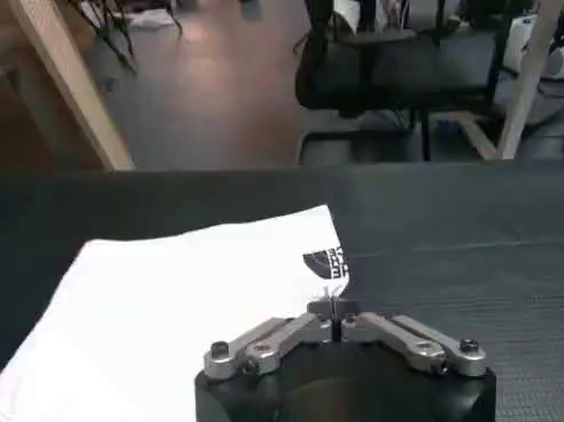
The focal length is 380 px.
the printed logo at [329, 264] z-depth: 9.6 inches
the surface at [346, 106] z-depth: 51.9 inches
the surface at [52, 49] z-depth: 32.1 inches
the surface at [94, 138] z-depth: 37.0 inches
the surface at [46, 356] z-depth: 8.7 inches
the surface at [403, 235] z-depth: 10.0 inches
